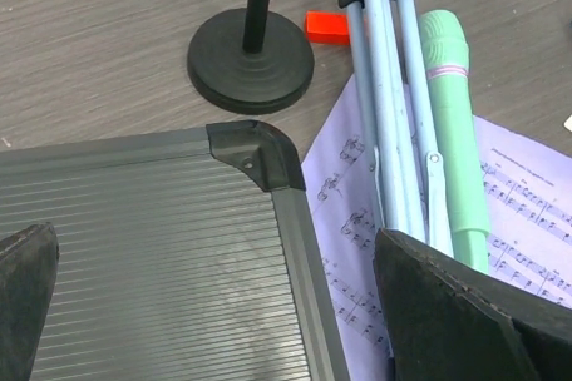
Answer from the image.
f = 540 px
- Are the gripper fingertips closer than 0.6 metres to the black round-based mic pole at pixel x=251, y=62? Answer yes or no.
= yes
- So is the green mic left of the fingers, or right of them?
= right
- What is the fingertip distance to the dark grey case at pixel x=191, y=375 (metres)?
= 0.131
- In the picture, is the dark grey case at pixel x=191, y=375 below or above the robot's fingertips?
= below
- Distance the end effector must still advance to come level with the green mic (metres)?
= 0.268
